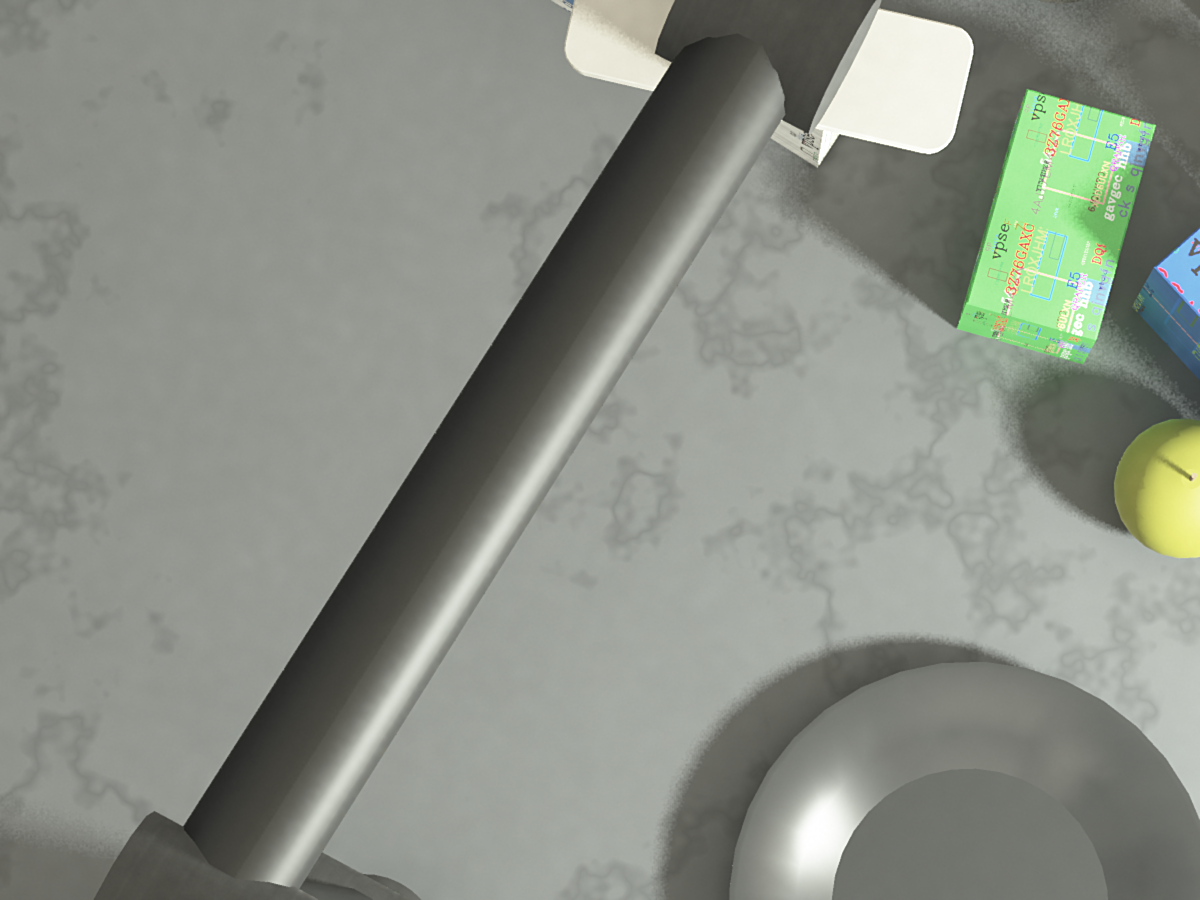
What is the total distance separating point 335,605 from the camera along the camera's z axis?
57.71 inches

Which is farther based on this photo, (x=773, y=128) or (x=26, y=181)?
(x=26, y=181)

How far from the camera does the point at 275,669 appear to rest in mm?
2146

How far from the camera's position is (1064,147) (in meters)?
2.11

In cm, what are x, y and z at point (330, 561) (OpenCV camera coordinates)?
(-12.3, 5.1, 215.3)

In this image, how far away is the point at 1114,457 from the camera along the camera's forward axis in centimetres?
215.7

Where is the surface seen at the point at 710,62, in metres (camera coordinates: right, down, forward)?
(0.036, -0.125, 1.525)

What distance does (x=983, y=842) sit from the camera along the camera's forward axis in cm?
212.7

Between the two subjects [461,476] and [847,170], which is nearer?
[461,476]

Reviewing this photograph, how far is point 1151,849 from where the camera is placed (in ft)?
6.95

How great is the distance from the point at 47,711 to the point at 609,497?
10.77 inches

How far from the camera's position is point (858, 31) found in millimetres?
1529

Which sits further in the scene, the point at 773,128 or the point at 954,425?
the point at 954,425

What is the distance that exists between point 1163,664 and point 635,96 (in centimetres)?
35.7

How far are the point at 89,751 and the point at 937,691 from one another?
15.16 inches

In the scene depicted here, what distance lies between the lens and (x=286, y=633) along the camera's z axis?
2149 mm

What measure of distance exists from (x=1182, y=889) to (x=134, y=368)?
532mm
